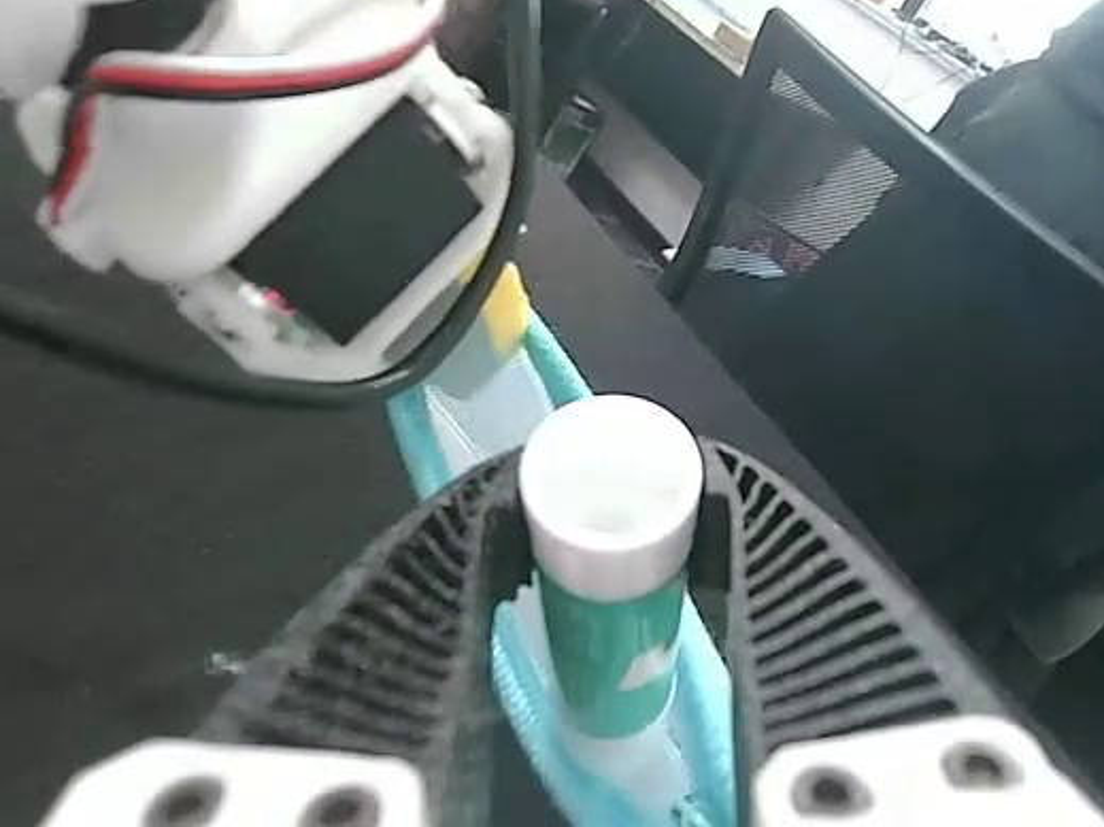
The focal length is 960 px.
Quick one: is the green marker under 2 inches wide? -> yep
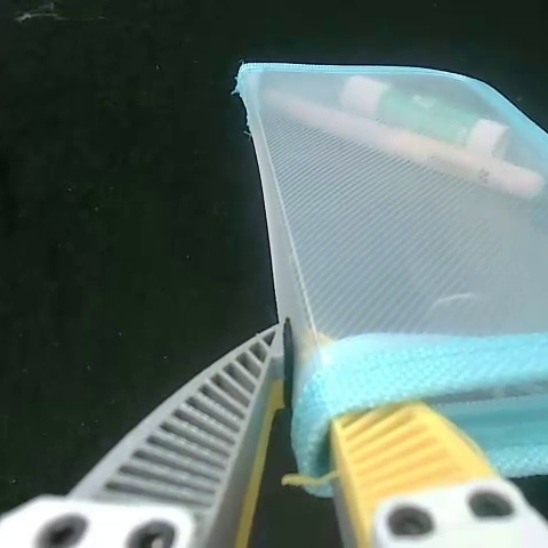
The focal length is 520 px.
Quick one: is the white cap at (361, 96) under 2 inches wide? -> yep
